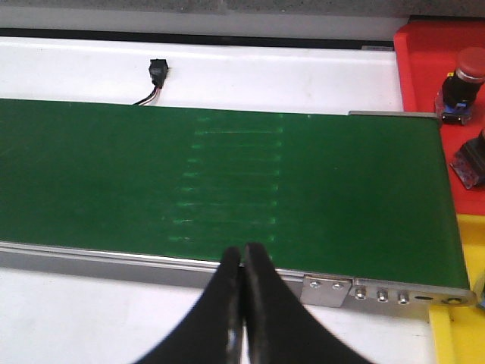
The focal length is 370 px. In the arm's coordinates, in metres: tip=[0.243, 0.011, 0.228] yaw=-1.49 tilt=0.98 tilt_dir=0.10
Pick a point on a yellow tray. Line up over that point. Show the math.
Yellow tray: at (458, 326)
Where the gripper would land: (258, 361)
Error right in the picture ~ 0.160 m
Error up in the picture ~ 0.033 m
Picture right, in the arm's axes = (cos(yaw), sin(yaw)) = (cos(-1.49), sin(-1.49)) = (0.081, -0.997)
Picture up, in the arm's axes = (-sin(yaw), cos(yaw)) = (0.997, 0.081)
Move = error right * picture right + error up * picture up = 0.160 * (0.081, -0.997) + 0.033 * (0.997, 0.081) = (0.046, -0.157) m
New position = tip + move = (0.243, 0.011) + (0.046, -0.157) = (0.289, -0.146) m
Distance to move = sqrt(0.046**2 + (-0.157)**2) = 0.164 m
Lined up already (within 0.02 m)? 0.164 >= 0.02, so no
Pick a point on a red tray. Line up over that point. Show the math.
Red tray: at (428, 45)
Where the gripper would land: (258, 361)
Error right in the picture ~ 0.219 m
Error up in the picture ~ 0.349 m
Picture right, in the arm's axes = (cos(yaw), sin(yaw)) = (cos(-1.49), sin(-1.49)) = (0.081, -0.997)
Picture up, in the arm's axes = (-sin(yaw), cos(yaw)) = (0.997, 0.081)
Move = error right * picture right + error up * picture up = 0.219 * (0.081, -0.997) + 0.349 * (0.997, 0.081) = (0.366, -0.190) m
New position = tip + move = (0.243, 0.011) + (0.366, -0.190) = (0.609, -0.179) m
Distance to move = sqrt(0.366**2 + (-0.190)**2) = 0.412 m
Lined up already (within 0.02 m)? 0.412 >= 0.02, so no
